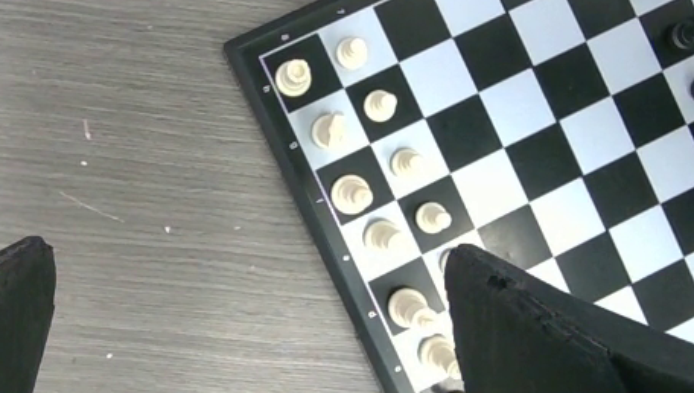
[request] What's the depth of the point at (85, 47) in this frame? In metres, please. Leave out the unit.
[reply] 0.328
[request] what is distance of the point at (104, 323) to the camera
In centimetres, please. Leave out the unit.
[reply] 33.3
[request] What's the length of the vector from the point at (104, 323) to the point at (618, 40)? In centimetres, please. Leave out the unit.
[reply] 30.9
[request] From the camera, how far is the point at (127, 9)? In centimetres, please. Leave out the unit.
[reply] 33.1
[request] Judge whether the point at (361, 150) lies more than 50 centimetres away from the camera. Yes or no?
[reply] no
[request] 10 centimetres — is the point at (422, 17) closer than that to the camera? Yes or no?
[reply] no
